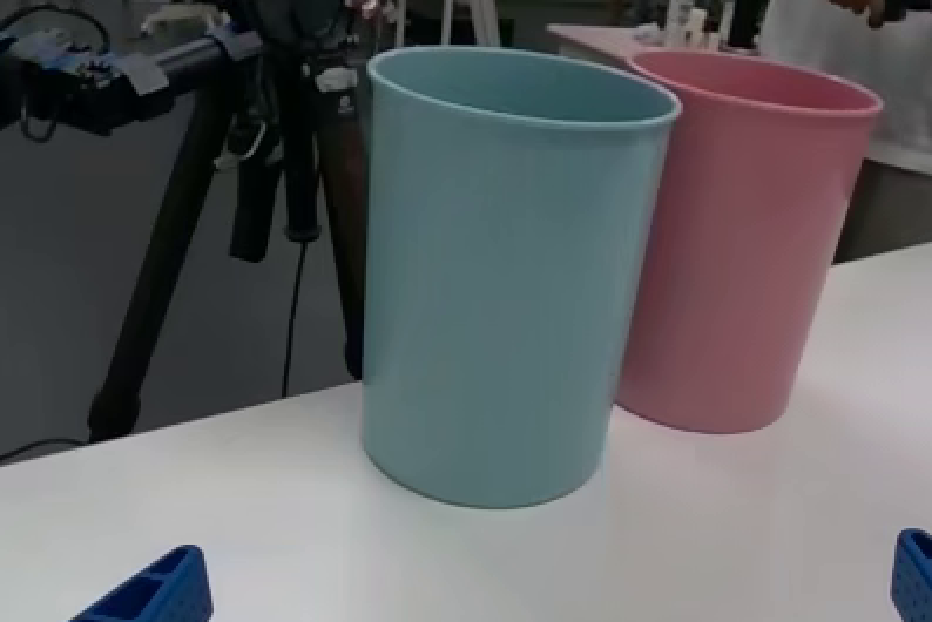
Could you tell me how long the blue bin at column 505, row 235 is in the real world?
about 9.9in
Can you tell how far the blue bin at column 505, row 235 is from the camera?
about 16.2in
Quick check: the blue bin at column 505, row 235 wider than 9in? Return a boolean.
false
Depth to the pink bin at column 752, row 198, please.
about 20.2in
